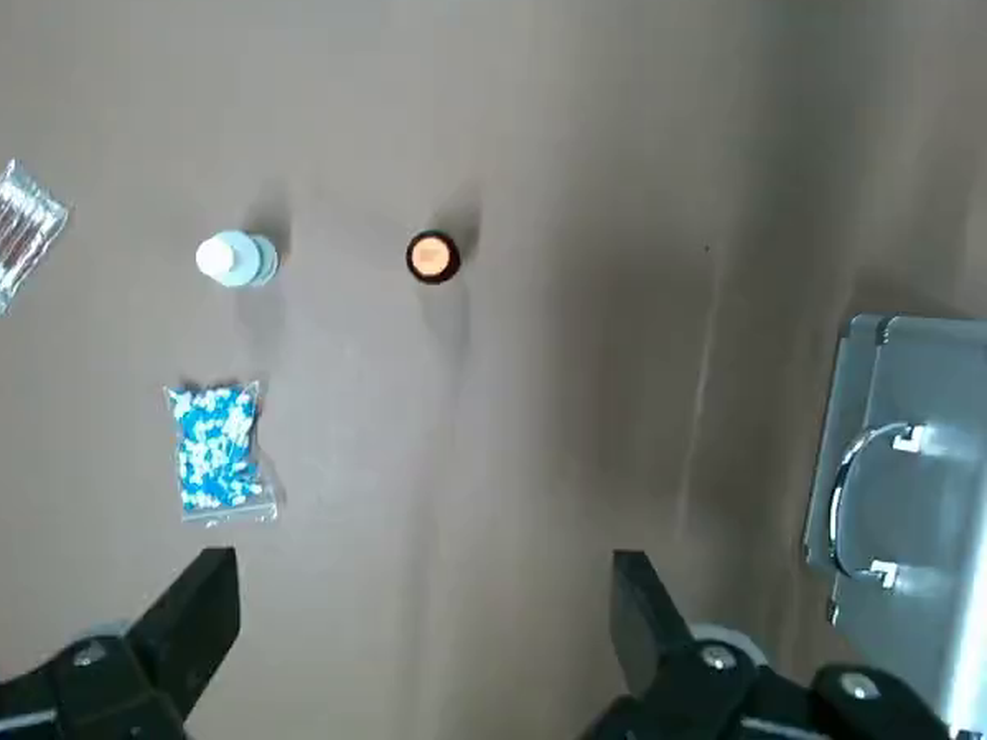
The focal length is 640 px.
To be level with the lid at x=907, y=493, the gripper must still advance 26.7 cm.
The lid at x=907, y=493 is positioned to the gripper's right.
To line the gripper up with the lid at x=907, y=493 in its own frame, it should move 30.2 cm right and 7.7 cm down.
